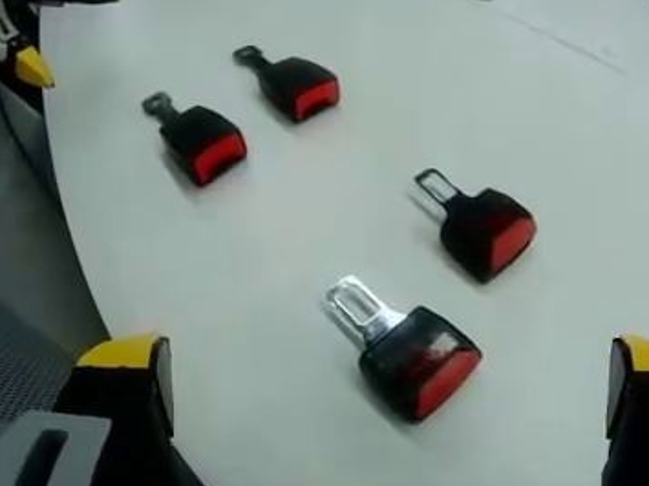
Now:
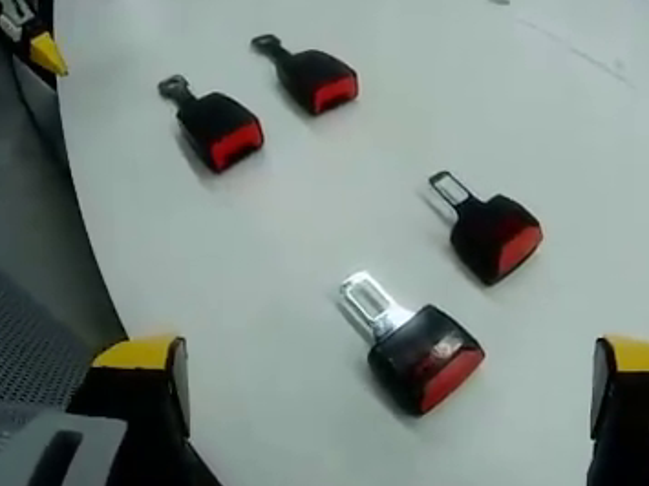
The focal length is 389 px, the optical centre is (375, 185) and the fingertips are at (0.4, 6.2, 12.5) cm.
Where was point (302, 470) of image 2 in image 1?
[295, 480]
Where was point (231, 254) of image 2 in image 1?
[216, 265]
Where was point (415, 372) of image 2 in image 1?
[408, 376]
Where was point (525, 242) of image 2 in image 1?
[518, 235]
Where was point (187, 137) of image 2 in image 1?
[171, 153]
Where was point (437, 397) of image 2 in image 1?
[434, 401]
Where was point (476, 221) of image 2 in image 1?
[466, 218]
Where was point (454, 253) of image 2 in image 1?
[444, 250]
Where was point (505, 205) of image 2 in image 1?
[495, 199]
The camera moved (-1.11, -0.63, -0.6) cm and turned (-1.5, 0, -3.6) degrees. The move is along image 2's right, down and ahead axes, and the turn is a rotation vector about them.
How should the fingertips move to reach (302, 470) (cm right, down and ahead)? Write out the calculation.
Match in image 1: (295, 480)
Lens distortion: too large to triangulate
Estimated depth ~ 16.2 cm
Right of the camera ~ -3.8 cm
Down from the camera ~ 15.0 cm
Offset = (right, down, depth) - fingertips = (-3.8, 15.0, 16.2) - (0.4, 6.2, 12.5) = (-4.2, 8.8, 3.7) cm
Between the fingers? no
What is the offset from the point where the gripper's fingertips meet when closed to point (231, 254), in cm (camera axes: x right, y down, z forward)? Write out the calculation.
Match in image 1: (216, 265)
Lens distortion: too large to triangulate
Estimated depth ~ 24.7 cm
Right of the camera ~ -9.7 cm
Down from the camera ~ 4.7 cm
Offset = (right, down, depth) - fingertips = (-9.7, 4.7, 24.7) - (0.4, 6.2, 12.5) = (-10.1, -1.5, 12.2) cm
Between the fingers? no
